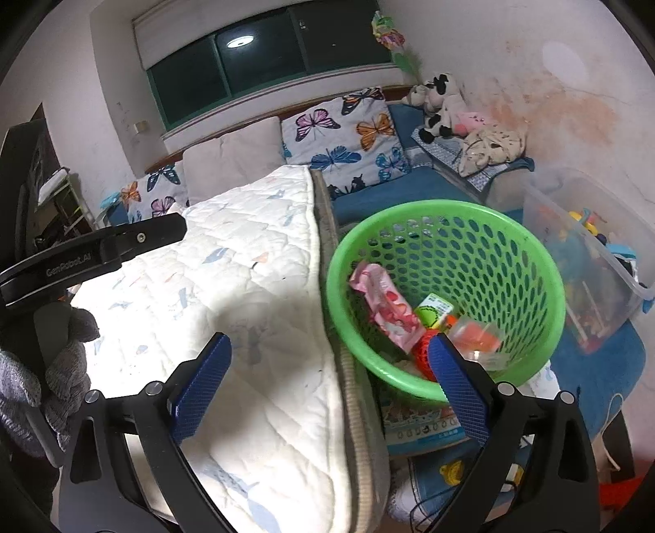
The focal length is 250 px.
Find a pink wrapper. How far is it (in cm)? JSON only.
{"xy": [392, 313], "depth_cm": 31.0}
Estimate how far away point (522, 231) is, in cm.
25.3
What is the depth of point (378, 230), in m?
0.33
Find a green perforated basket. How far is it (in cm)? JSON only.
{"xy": [465, 252], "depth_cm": 34.9}
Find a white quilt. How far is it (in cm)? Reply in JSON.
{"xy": [267, 454], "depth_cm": 14.6}
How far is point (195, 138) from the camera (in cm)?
170.4
